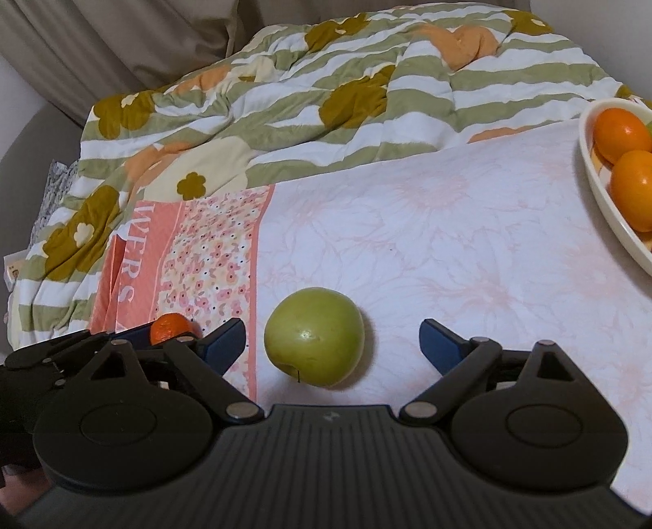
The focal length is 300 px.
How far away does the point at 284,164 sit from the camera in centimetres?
55.2

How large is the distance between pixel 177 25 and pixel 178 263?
43.78 inches

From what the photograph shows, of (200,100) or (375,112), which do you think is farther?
(200,100)

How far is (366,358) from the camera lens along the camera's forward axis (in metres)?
0.175

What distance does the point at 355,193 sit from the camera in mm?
240

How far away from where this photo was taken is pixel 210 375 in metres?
0.071

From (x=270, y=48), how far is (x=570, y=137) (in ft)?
3.044

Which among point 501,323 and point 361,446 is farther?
point 501,323

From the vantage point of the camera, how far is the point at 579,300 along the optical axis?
0.472ft

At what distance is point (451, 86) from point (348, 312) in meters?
0.607

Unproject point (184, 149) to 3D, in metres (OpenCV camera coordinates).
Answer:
(-0.380, -0.264, 0.700)

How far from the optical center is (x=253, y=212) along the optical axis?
0.893 ft

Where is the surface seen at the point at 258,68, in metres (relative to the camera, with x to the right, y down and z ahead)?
(-0.214, -0.542, 0.775)

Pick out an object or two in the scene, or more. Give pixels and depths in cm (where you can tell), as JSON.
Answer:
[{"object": "cream bowl", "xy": [591, 163]}, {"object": "green apple", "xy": [314, 346], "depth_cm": 14.4}]

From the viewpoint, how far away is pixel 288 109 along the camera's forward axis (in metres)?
0.618

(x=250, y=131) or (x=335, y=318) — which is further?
(x=250, y=131)

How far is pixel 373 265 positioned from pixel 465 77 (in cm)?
59.7

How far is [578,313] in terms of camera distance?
141mm
